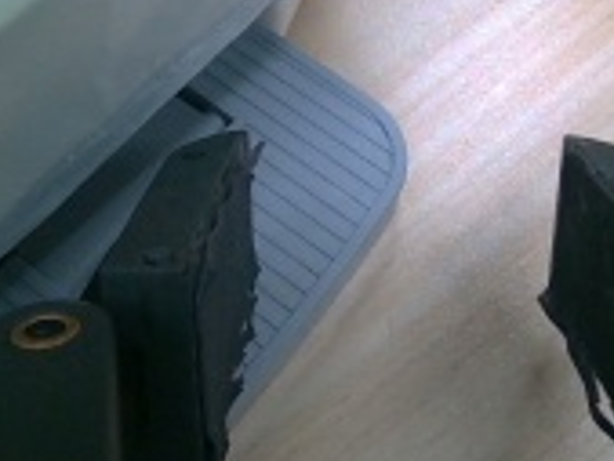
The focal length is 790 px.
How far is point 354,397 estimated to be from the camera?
0.115m

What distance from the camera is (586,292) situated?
0.089m

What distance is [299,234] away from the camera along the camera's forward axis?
0.394ft

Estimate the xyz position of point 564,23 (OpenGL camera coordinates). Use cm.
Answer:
(4.8, 3.9, -14.2)

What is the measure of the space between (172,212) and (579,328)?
0.049 m

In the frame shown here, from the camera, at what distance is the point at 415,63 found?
14.0 centimetres

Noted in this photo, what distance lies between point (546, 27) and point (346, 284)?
0.063 metres

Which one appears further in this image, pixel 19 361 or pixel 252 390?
pixel 252 390

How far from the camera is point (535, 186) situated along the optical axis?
128 millimetres

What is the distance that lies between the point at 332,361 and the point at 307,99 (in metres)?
0.043

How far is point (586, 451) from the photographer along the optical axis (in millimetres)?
110

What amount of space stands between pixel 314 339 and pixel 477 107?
0.163 ft

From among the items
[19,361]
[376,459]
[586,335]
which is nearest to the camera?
[19,361]

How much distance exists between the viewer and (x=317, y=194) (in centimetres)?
12.3

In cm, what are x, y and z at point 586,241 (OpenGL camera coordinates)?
(3.2, -0.1, -8.8)

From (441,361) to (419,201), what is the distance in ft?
0.087

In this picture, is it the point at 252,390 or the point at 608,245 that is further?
the point at 252,390

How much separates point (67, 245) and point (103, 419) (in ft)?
0.167

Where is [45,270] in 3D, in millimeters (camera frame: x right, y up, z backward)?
(-34, -5, -105)

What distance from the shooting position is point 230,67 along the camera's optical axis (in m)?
0.132

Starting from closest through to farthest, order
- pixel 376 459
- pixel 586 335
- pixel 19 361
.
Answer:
pixel 19 361 < pixel 586 335 < pixel 376 459

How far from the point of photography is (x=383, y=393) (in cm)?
11.5

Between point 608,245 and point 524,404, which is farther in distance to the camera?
point 524,404
